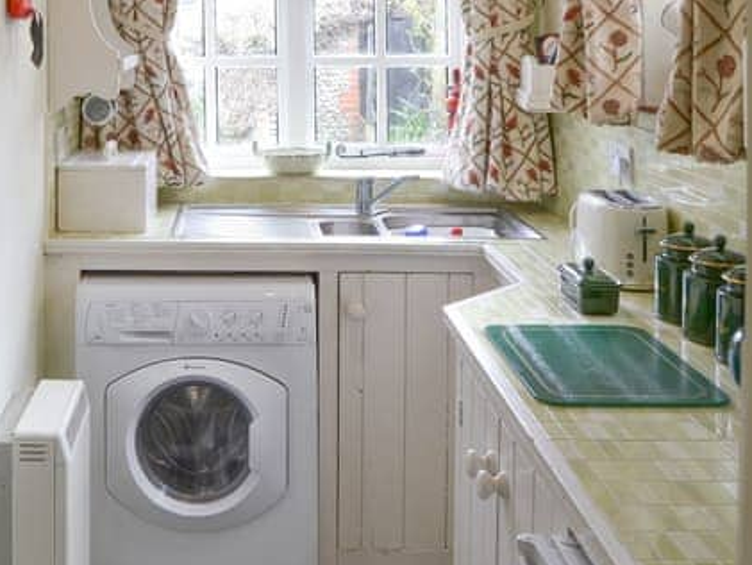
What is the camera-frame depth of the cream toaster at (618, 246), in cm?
292.7
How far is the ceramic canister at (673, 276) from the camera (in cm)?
259.8
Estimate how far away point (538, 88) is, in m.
3.745
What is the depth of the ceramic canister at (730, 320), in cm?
220.7
